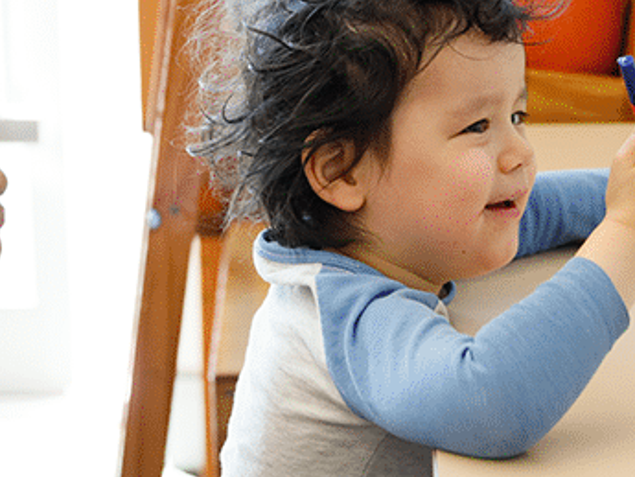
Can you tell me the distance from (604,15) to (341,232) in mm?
745

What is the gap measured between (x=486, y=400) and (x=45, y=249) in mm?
1825

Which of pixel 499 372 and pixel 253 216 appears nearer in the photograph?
pixel 499 372

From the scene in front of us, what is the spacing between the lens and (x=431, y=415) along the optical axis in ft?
2.28

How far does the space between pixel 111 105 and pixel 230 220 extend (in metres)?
1.36

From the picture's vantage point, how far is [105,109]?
231 centimetres

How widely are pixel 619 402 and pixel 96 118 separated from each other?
1670 mm

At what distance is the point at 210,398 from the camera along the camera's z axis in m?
1.51

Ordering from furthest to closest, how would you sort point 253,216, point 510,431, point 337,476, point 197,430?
1. point 197,430
2. point 253,216
3. point 337,476
4. point 510,431

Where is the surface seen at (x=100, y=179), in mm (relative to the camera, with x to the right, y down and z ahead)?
(-371, -100, 2372)

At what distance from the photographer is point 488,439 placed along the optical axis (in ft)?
2.25

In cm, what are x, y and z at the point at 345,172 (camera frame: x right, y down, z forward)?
(2, -4, 84)

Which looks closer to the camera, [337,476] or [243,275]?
[337,476]

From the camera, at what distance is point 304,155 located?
841mm

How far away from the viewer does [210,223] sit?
5.73 ft

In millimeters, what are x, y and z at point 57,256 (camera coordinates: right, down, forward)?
(-453, 33, 2420)

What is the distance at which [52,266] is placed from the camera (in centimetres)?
242

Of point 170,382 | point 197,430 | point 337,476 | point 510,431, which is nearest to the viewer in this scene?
point 510,431

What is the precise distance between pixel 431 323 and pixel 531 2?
0.31 m

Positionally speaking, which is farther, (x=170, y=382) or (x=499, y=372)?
(x=170, y=382)

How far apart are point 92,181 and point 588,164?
1275 millimetres

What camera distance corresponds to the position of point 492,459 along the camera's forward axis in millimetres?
699

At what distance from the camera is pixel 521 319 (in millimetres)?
716
